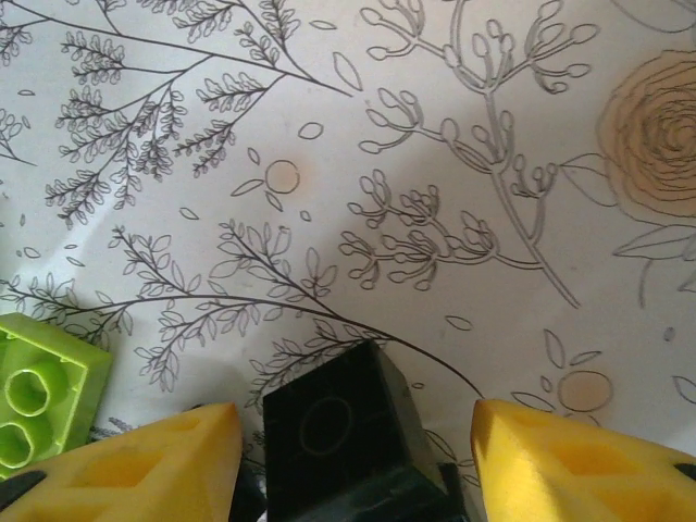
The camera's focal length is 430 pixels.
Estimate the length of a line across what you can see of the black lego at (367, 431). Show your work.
True size ≈ 3.9 cm
Edges: (263, 431), (424, 431)
Size in pixels = 424 - 263 = 161 px
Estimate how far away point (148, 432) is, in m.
0.076
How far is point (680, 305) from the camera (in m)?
0.101
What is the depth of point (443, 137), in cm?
10.5
